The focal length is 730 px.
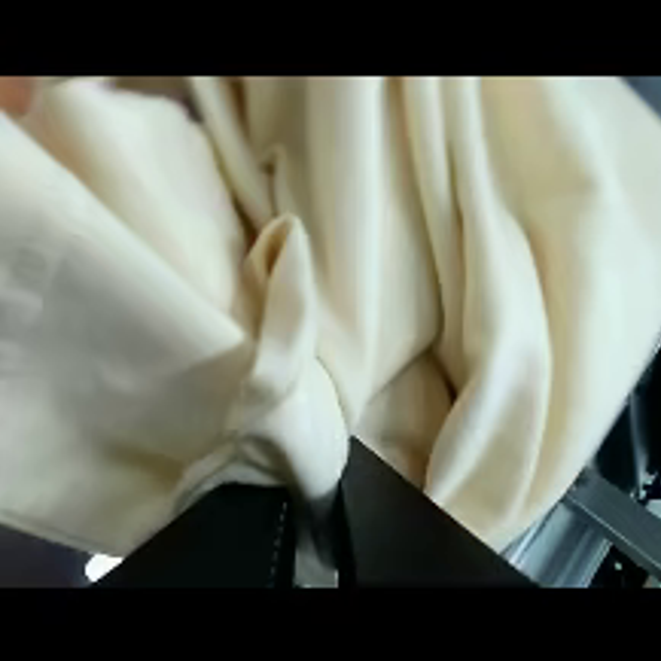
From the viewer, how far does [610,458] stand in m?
0.628

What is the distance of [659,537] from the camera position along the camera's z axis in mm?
499

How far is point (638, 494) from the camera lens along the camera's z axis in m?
0.689

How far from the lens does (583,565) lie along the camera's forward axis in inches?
25.40

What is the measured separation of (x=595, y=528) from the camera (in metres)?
0.526

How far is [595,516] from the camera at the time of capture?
1.714ft

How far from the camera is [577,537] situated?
64.7 centimetres

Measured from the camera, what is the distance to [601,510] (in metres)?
0.526

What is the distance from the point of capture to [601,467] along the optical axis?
2.028 feet
